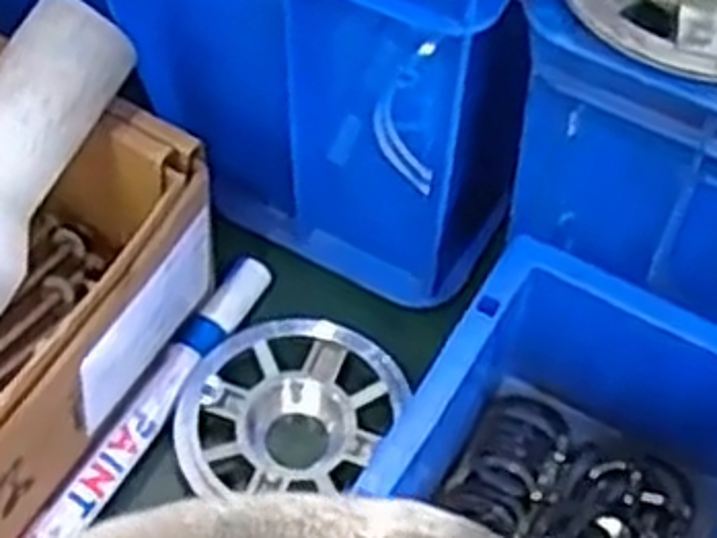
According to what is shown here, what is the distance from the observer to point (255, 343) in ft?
1.484

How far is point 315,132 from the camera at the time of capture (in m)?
0.474

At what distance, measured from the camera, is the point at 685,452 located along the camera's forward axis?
1.421ft

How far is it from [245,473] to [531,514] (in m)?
0.095

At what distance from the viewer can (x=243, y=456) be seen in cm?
43.0

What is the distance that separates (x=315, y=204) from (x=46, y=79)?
131 mm

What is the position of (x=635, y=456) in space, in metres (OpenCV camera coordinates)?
(0.094, 0.064, 0.439)

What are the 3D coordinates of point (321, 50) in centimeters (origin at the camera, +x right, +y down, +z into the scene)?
(-1.2, -7.3, 43.4)

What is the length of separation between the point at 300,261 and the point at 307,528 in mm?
368

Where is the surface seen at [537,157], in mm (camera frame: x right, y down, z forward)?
(56, -35, 410)

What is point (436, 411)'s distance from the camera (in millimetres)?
375

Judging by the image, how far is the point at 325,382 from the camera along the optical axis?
44.6 cm

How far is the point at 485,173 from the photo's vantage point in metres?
0.468

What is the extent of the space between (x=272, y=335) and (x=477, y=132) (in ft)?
0.334

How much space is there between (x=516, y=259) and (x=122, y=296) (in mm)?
121

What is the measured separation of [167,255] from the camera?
0.401 m

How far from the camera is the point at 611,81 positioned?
0.351 m
